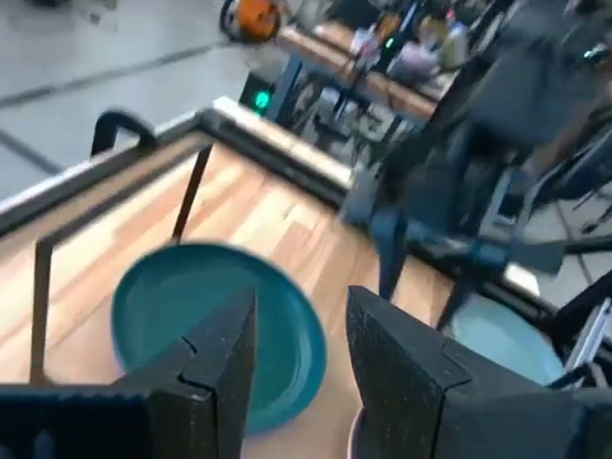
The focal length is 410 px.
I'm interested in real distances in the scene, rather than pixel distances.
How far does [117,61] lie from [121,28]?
24.41 inches

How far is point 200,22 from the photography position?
13.135 feet

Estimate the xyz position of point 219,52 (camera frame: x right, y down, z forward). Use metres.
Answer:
(-0.763, -1.558, 3.593)

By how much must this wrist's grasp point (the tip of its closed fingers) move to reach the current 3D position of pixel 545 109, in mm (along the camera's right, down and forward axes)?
(156, -99, 176)

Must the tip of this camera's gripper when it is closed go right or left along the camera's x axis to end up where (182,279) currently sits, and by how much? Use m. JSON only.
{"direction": "left", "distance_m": 0.121}

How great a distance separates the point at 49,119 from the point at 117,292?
81.80 inches

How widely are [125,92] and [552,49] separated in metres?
2.619

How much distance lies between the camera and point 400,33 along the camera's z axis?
1.829 metres

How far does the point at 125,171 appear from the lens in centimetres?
58.1

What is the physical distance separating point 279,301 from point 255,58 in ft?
12.695

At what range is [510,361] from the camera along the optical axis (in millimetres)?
641

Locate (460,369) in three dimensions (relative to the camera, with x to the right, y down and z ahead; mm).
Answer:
(24, 21, 65)

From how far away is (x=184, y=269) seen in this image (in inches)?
15.87

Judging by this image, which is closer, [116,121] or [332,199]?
[116,121]

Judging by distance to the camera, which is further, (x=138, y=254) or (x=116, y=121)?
(x=116, y=121)

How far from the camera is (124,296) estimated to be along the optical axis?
0.342 metres

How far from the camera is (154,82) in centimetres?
271.3

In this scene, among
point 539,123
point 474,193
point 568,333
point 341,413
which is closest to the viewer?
point 539,123

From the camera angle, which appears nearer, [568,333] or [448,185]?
[448,185]

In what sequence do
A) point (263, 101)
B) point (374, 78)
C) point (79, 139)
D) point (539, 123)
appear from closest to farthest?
point (539, 123) < point (374, 78) < point (79, 139) < point (263, 101)

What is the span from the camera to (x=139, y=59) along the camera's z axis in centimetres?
286.5

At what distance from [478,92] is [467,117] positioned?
24 mm

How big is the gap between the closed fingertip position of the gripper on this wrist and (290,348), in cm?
29.9

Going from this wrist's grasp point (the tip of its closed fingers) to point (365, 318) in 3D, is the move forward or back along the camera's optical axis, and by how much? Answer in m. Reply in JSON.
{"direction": "back", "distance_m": 0.021}

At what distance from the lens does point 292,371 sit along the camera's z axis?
1.238 ft

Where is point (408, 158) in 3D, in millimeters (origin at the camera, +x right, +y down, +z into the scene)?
(152, -106, 637)

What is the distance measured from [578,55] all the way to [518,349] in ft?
1.674
